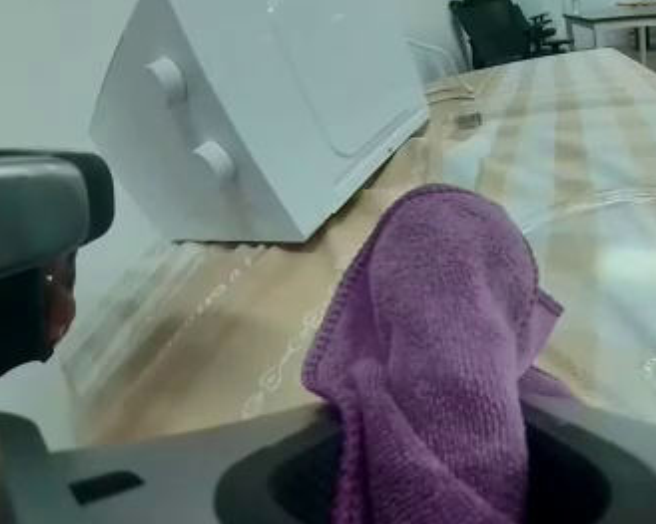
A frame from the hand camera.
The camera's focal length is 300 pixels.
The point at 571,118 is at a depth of 24.8 centimetres.
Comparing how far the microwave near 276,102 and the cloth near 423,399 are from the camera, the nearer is the cloth.
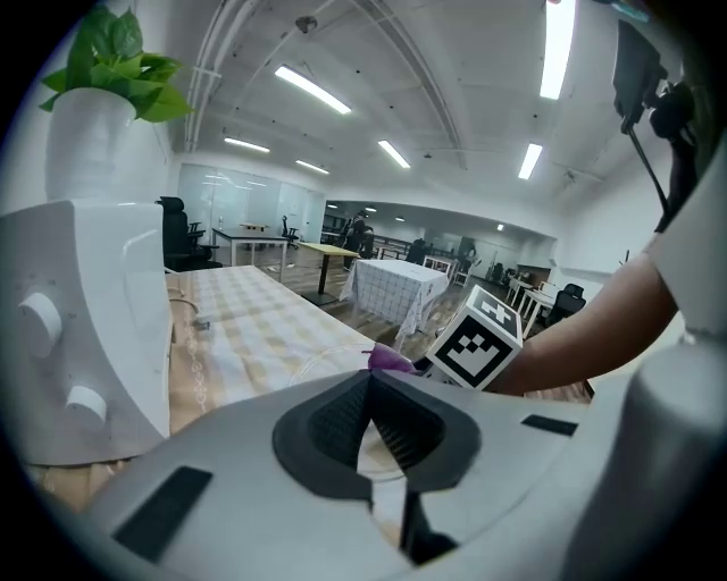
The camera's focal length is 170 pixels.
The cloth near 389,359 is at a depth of 23.3 centimetres.
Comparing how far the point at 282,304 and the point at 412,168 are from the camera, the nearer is the point at 282,304.
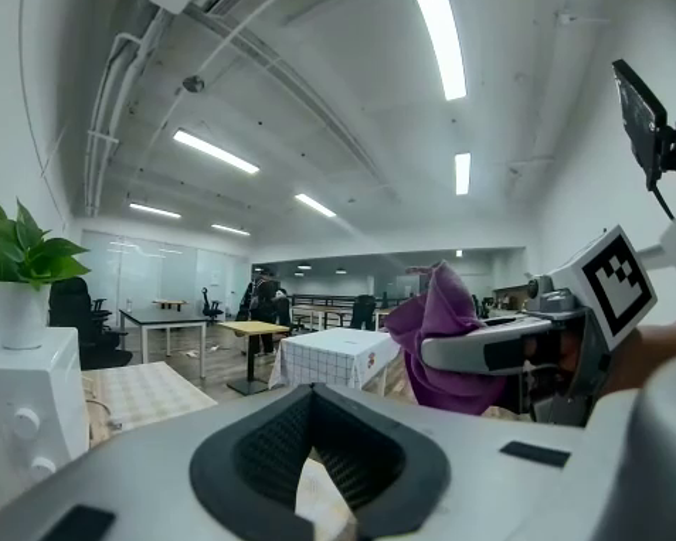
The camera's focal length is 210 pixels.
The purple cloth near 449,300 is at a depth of 16.8 centimetres.
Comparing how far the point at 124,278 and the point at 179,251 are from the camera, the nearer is the point at 124,278.
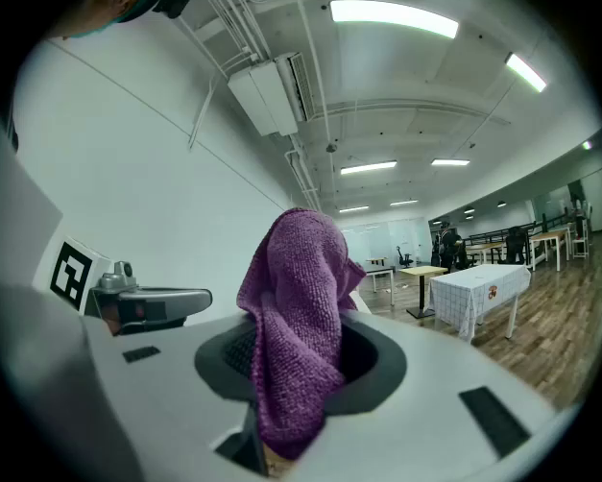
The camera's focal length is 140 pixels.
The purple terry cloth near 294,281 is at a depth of 6.9 centimetres.
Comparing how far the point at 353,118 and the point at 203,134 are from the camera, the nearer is the point at 203,134.
